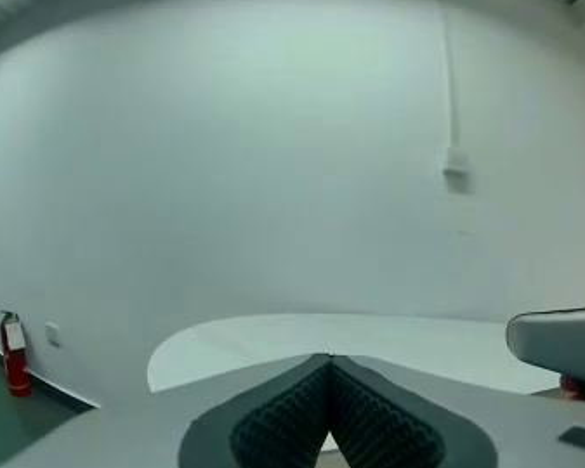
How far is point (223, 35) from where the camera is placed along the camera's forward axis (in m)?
0.951

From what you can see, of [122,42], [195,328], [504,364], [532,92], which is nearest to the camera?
[504,364]

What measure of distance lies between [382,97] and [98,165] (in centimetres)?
120.5

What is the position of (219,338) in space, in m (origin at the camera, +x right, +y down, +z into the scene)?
(-0.170, 0.240, 0.575)

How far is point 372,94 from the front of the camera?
874 mm

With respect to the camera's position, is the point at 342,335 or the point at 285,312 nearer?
the point at 342,335

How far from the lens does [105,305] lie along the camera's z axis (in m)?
0.984

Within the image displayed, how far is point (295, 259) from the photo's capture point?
892 millimetres

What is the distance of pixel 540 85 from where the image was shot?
0.783 m

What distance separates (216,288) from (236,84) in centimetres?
77.9

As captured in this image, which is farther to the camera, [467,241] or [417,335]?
[467,241]

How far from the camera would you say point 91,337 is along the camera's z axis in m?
0.995

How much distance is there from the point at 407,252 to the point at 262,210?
1.716 feet

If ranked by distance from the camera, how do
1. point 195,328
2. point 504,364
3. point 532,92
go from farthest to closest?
point 532,92
point 195,328
point 504,364

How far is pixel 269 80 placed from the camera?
0.920 metres

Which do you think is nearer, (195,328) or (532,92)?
(195,328)

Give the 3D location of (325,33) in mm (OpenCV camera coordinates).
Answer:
(115, -819, 901)

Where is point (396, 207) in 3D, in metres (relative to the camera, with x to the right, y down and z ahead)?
(0.360, -0.094, 0.856)

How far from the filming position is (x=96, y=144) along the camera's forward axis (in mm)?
1007

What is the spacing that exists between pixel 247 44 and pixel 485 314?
56.48 inches

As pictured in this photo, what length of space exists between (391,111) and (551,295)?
3.344ft

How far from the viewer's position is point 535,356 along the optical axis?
0.086m

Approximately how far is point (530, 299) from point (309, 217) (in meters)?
0.950
